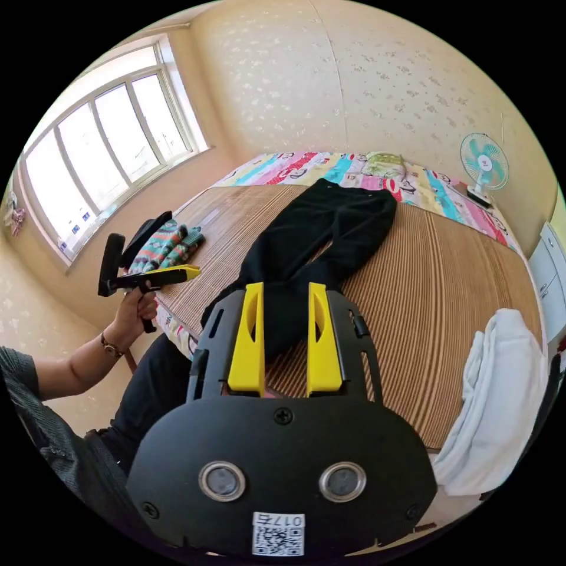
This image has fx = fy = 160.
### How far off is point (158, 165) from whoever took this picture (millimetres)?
1134 millimetres

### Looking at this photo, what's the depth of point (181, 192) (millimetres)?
1346 millimetres

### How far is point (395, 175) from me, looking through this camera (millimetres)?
691 millimetres

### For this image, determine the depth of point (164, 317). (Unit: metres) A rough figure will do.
0.42 metres

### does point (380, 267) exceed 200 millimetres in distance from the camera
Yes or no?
Yes

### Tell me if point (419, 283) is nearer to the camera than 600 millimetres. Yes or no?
Yes

